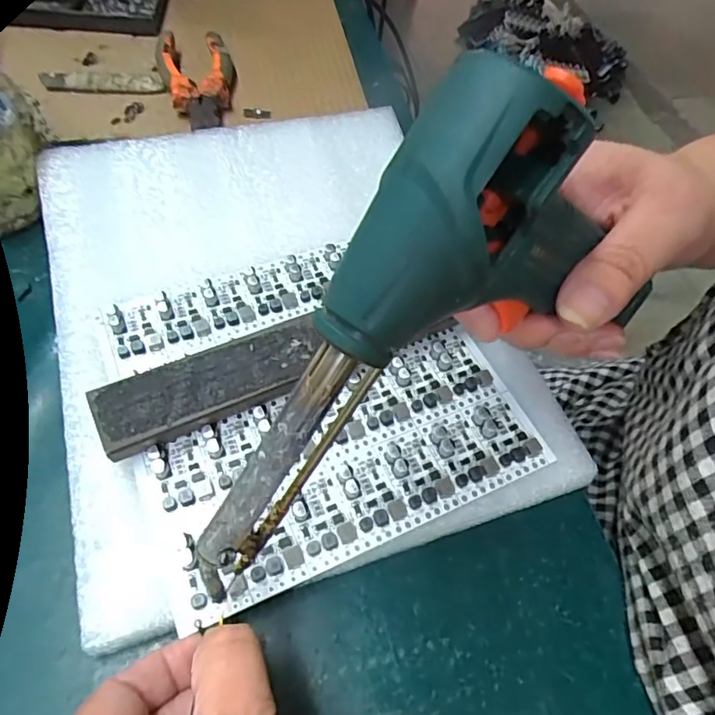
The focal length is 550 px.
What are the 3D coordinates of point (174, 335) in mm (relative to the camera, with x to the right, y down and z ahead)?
(-90, -11, 269)

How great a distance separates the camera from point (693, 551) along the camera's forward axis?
178 millimetres

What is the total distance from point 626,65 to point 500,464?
197.2 cm

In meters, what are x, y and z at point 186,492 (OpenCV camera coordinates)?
(-0.071, 0.056, 0.227)

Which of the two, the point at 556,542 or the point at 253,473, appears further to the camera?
the point at 556,542

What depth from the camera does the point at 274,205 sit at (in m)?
0.325

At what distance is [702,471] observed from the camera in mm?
175

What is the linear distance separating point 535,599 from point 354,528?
0.086m

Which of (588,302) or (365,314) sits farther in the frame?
(588,302)

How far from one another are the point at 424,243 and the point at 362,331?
2.9 centimetres

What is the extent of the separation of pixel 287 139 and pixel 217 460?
21.3 cm

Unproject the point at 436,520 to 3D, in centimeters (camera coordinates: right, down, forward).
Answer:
(3.4, 7.0, 23.4)

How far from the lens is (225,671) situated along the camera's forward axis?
0.529 feet

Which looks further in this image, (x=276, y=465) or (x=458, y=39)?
(x=458, y=39)

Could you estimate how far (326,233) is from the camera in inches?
12.59

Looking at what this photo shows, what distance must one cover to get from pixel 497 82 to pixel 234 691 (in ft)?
0.589

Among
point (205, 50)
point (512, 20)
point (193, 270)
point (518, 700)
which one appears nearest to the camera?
point (518, 700)

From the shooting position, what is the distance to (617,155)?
0.630 ft

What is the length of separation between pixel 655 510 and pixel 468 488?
74 millimetres

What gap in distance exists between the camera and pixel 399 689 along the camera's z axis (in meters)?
0.213

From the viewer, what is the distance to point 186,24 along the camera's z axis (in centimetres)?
44.9

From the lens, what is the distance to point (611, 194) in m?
0.194

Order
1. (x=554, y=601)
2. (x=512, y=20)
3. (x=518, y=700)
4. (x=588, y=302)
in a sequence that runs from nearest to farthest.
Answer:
(x=588, y=302)
(x=518, y=700)
(x=554, y=601)
(x=512, y=20)
